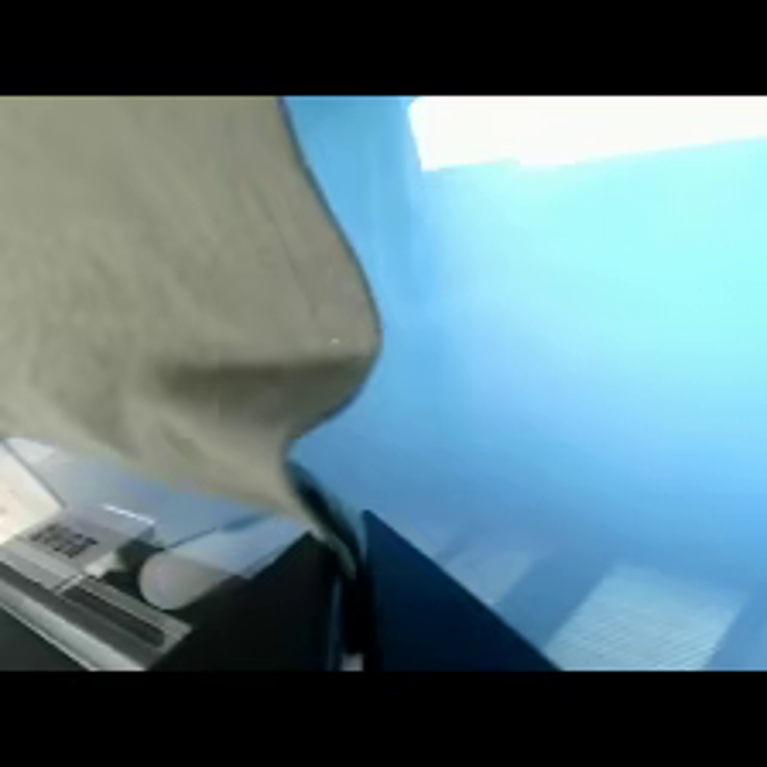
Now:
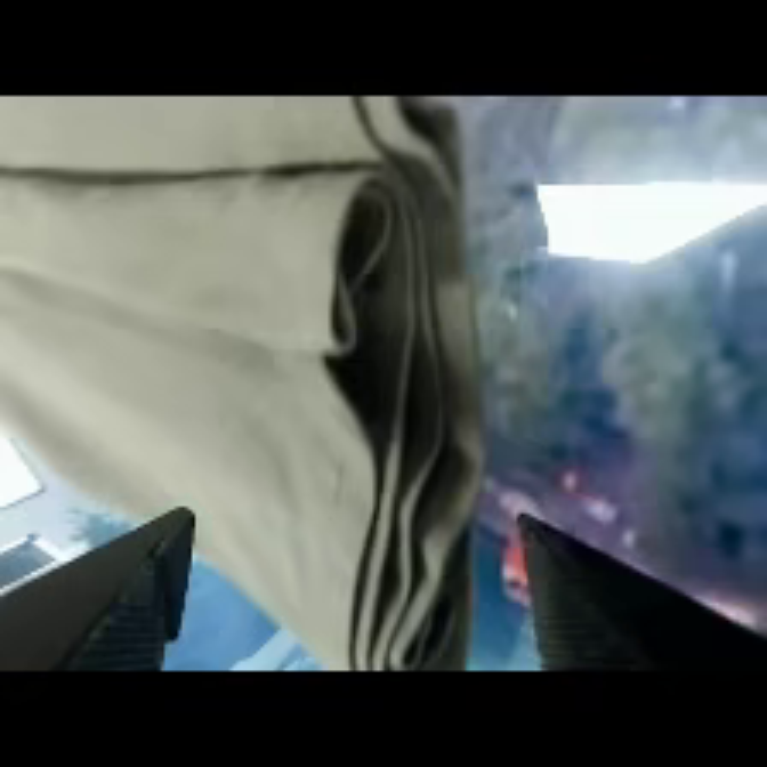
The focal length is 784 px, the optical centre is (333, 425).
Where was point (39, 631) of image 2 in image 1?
on the gripper
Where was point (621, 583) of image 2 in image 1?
on the gripper
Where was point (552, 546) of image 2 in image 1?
on the gripper
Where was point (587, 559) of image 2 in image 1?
on the gripper
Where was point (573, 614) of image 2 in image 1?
on the gripper
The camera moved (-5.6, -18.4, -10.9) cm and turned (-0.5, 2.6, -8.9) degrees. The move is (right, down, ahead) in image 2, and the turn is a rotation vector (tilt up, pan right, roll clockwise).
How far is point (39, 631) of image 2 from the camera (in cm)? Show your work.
Match in image 1: it moves with the camera, so can't triangulate
Depth by eye ≈ 10.7 cm
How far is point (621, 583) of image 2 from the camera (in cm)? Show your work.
Match in image 1: it moves with the camera, so can't triangulate
Depth by eye ≈ 12.8 cm
